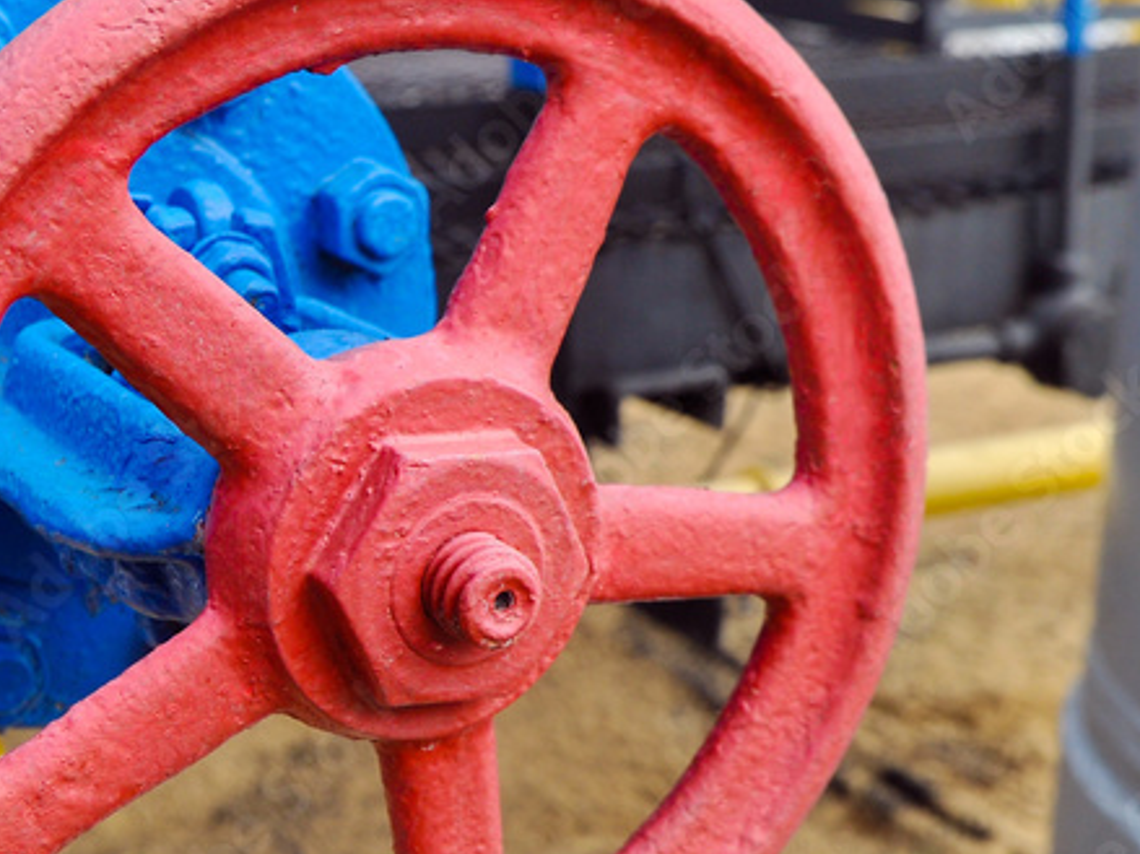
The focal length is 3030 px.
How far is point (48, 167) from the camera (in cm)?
50.4
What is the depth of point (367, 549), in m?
0.522
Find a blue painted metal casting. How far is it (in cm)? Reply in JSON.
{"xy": [42, 390], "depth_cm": 59.7}
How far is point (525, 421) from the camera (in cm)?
54.2
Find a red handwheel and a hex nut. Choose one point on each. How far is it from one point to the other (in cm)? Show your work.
Red handwheel: at (344, 499), depth: about 52.7 cm
Hex nut: at (401, 567), depth: about 52.3 cm
Difference in the image plane: about 1.5 cm
Depth difference = 52.7 - 52.3 = 0.4 cm
Straight-line distance = sqrt(difference in the image plane^2 + depth difference^2) = sqrt(1.5^2 + 0.4^2) = 1.6 cm
